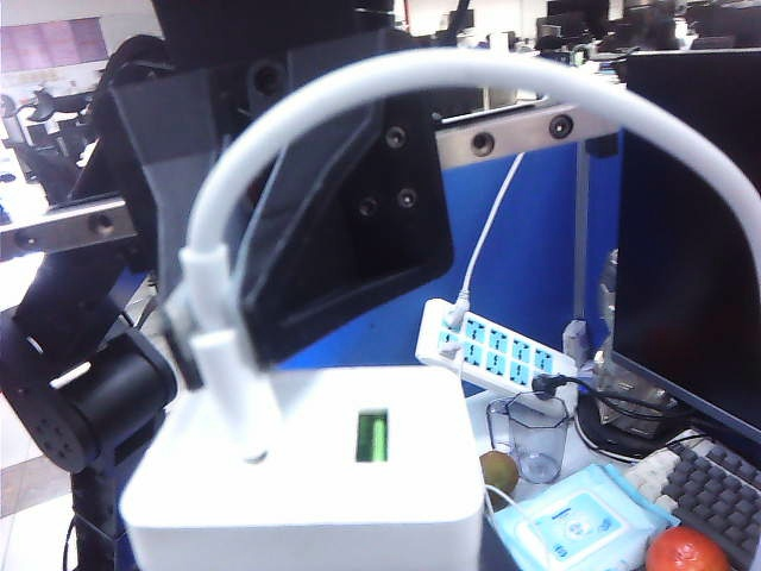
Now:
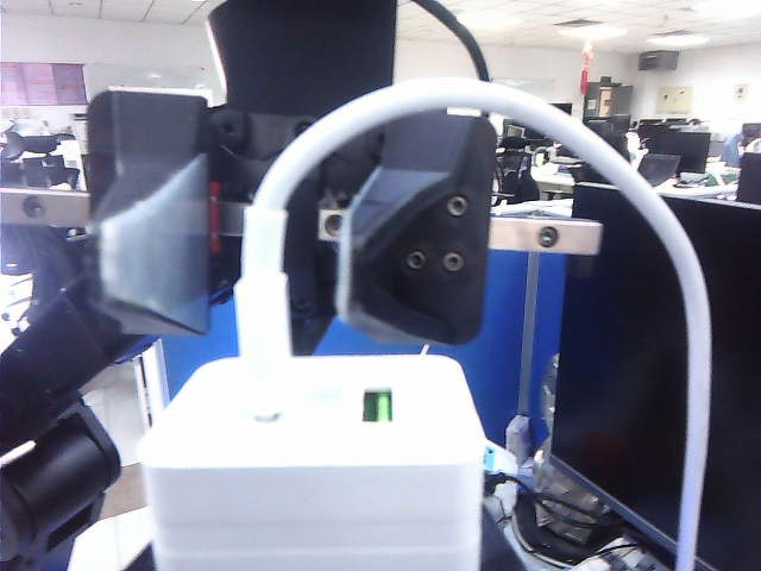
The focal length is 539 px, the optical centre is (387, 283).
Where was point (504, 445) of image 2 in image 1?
[562, 350]
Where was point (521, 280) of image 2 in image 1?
[570, 179]
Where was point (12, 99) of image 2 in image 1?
[37, 62]
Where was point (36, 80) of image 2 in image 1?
[56, 40]
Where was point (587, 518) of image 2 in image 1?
[654, 411]
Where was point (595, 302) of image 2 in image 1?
[655, 186]
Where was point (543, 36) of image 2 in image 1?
out of view
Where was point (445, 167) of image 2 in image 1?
moved
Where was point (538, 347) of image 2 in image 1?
[592, 249]
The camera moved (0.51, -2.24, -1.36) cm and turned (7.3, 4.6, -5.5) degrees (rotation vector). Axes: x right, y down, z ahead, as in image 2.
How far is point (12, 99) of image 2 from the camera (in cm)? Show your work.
Same point in image 1: (37, 62)
Lens distortion: small
Corrected for the turn = (37, 62) rotated by (-7.3, -4.6, 5.5) degrees = (11, 95)
Disparity in y = 95 - 99 = -4 px, too small to triangulate
Depth by eye ≈ 446.4 cm
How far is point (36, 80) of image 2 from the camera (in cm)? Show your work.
Same point in image 1: (56, 40)
Lens distortion: small
Corrected for the turn = (56, 40) rotated by (-7.3, -4.6, 5.5) degrees = (35, 76)
Disparity in y = 76 - 80 = -4 px, too small to triangulate
Depth by eye ≈ 450.4 cm
